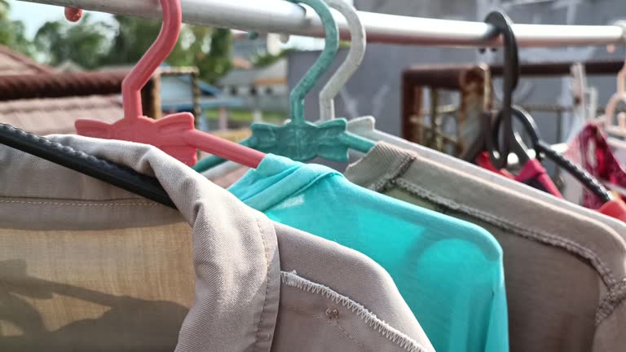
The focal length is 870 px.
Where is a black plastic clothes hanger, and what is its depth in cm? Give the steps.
Location: (507, 103)
Opposite edges: (495, 167), (505, 14)
Apparent size = √((505 − 495)² + (167 − 14)²) = 153 px
Physical size ≈ 12.0 cm
Depth = focal length × physical size ÷ apparent size = 870 × 12.0 ÷ 153 = 68.2 cm
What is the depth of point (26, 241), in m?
0.48
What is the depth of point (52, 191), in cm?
47.0
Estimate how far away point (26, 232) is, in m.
0.48
